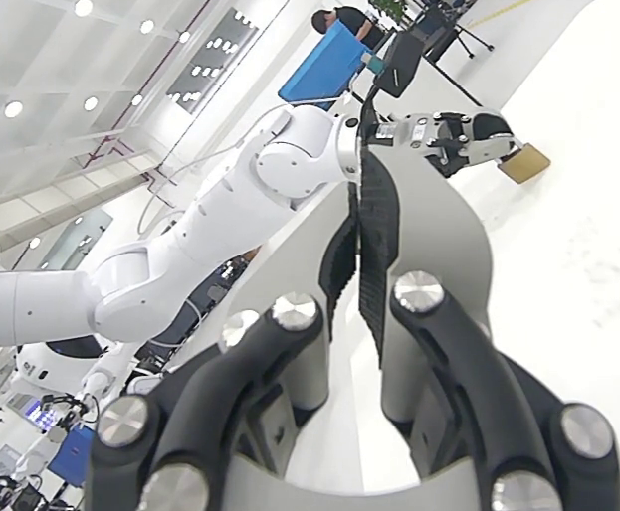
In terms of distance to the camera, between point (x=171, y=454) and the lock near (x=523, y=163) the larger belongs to the lock near (x=523, y=163).
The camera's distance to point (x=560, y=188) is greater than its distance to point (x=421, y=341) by 32.9 centimeters.
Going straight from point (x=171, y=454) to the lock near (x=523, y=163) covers 48.5 centimeters.
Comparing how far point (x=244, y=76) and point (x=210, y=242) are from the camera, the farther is point (x=244, y=76).
